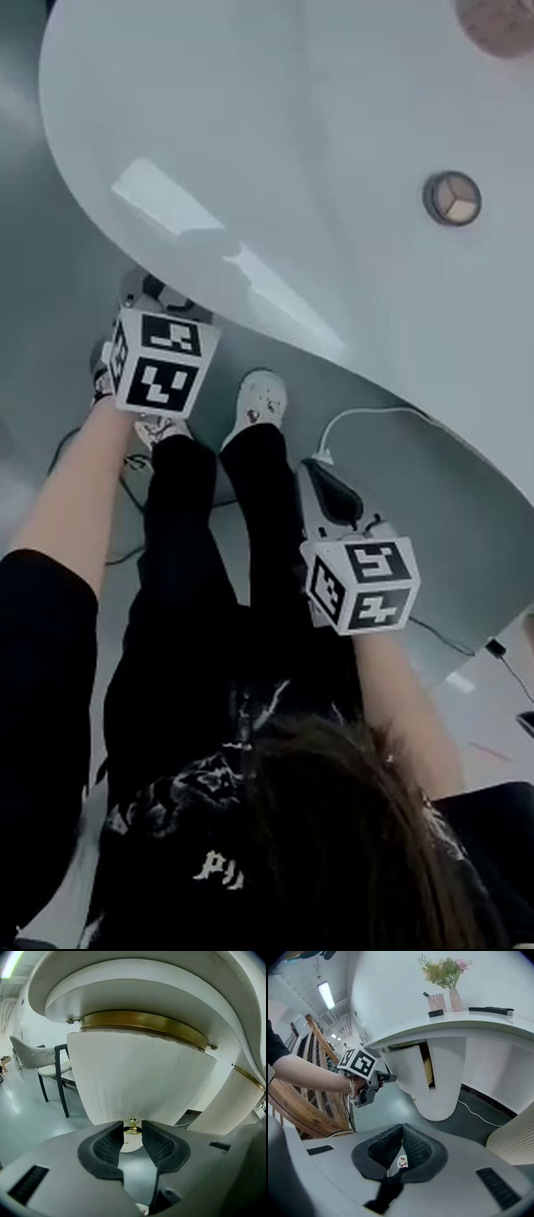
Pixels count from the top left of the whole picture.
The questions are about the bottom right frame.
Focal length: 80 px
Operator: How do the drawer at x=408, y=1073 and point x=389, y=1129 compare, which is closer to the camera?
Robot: point x=389, y=1129
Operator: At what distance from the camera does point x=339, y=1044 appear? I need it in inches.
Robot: 135.3 in
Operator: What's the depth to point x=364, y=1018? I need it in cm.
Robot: 181.6 cm
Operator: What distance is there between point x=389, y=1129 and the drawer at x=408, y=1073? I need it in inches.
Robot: 7.9 in
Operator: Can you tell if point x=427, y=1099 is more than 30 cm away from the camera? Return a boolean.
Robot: true
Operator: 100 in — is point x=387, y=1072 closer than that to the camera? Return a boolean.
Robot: true
